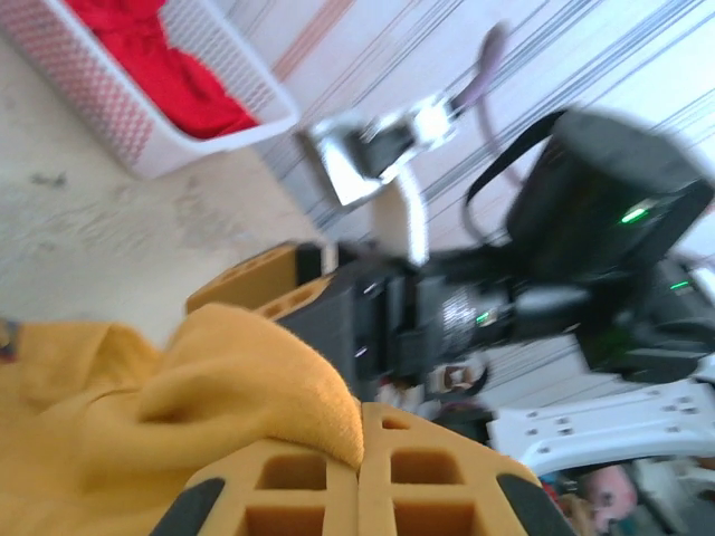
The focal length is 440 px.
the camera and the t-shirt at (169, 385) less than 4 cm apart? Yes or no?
No.

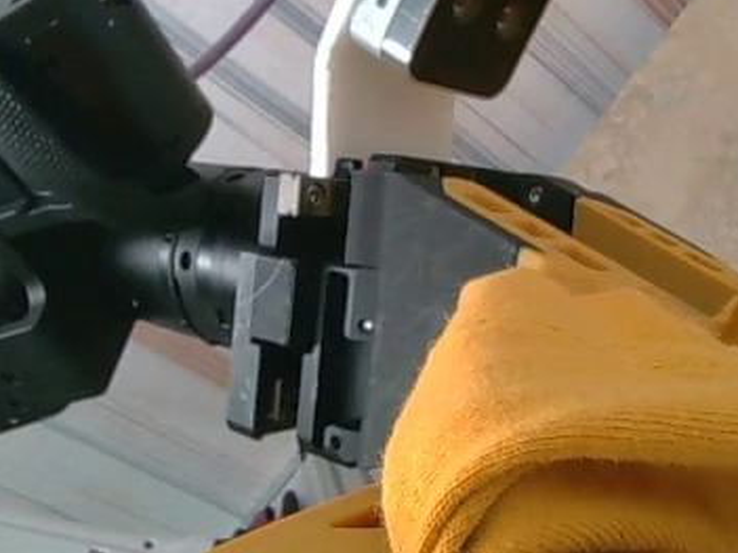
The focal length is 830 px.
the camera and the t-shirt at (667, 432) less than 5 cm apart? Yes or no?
No.

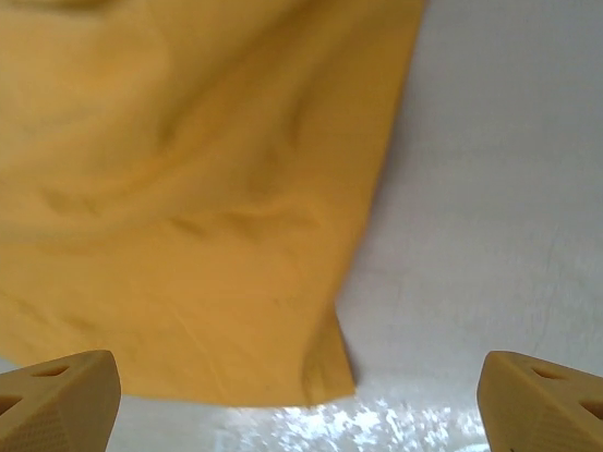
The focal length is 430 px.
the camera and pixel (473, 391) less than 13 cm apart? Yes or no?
No.

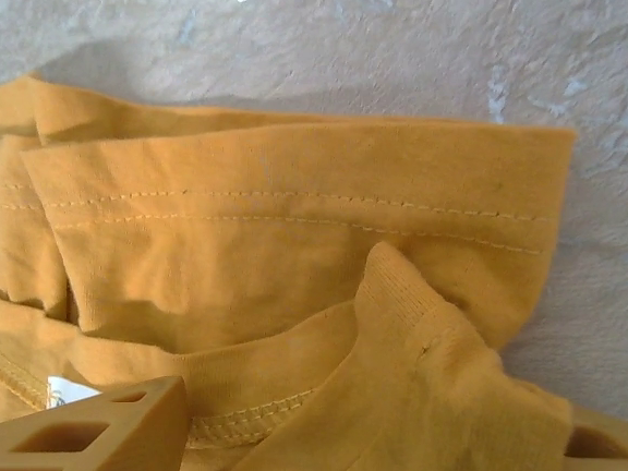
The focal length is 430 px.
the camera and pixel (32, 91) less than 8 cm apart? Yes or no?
No.

